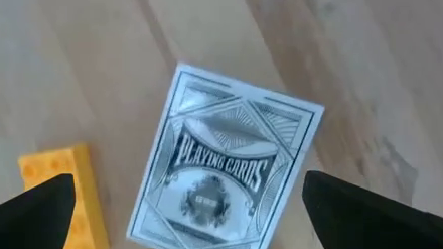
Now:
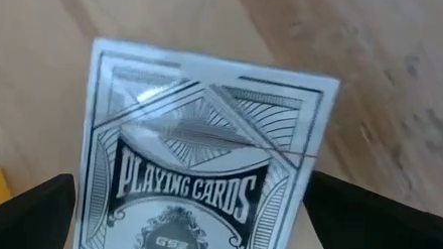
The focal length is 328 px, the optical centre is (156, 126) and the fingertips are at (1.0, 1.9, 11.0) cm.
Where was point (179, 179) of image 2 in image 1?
[218, 157]
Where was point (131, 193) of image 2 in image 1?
[185, 163]
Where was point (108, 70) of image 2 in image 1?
[183, 82]
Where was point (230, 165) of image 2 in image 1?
[252, 152]
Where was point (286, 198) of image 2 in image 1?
[285, 177]
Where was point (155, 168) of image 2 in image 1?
[203, 148]
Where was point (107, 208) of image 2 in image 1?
[167, 171]
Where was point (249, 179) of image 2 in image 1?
[262, 162]
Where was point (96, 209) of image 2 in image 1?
[159, 171]
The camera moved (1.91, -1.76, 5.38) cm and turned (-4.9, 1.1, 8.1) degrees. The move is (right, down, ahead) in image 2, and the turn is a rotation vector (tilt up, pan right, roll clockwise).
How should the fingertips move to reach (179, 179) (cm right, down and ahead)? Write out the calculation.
Same point in image 1: (218, 157)
Lens distortion: small
Corrected for the turn = (218, 157) rotated by (4.9, -1.1, -8.1) degrees = (213, 120)
Shift in y = 120 - 179 = -59 px
Pixels from centre = 120 - 126 = -6 px
Depth = (focal length * move down - pixels from centre * move ahead) / shift = (328 * (-1.76) - (-6) * 5.38) / (-59) = (-577.28 - (-32.28)) / (-59) = -545 / (-59) = 9.2 cm
Right of the camera = (x - centre x) * depth / focal length = (179 - 156) * 9.2 / 328 = 0.6 cm
Down from the camera = (y - centre y) * depth / focal length = (179 - 126) * 9.2 / 328 = 1.5 cm
From the fingertips = (right, down, depth) - fingertips = (0.6, 1.5, 9.2) - (1.0, 1.9, 11.0) = (-0.4, -0.4, -1.8) cm
Would closing now pinch that exact spot? yes
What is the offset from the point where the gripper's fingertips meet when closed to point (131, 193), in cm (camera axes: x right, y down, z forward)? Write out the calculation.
Same point in image 1: (185, 163)
Lens distortion: small
Corrected for the turn = (185, 163) rotated by (4.9, -1.1, -8.1) degrees = (181, 131)
Shift in y = 131 - 193 = -62 px
Pixels from centre = 131 - 126 = 5 px
Depth = (focal length * move down - pixels from centre * move ahead) / shift = (328 * (-1.76) - 5 * 5.38) / (-62) = (-577.28 - 26.9) / (-62) = -604.18 / (-62) = 9.7 cm
Right of the camera = (x - centre x) * depth / focal length = (131 - 156) * 9.7 / 328 = -0.7 cm
Down from the camera = (y - centre y) * depth / focal length = (193 - 126) * 9.7 / 328 = 2.0 cm
From the fingertips = (right, down, depth) - fingertips = (-0.7, 2.0, 9.7) - (1.0, 1.9, 11.0) = (-1.7, 0.1, -1.3) cm
Would closing now pinch that exact spot? yes
